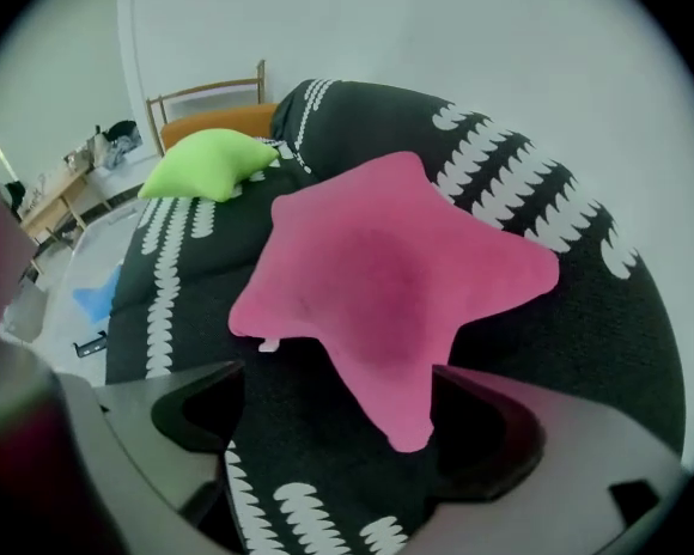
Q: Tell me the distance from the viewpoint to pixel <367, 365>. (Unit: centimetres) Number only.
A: 12.7
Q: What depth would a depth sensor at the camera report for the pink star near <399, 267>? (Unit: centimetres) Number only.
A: 12.2
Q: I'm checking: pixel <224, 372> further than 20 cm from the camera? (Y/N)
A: N
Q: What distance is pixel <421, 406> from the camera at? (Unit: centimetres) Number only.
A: 11.6
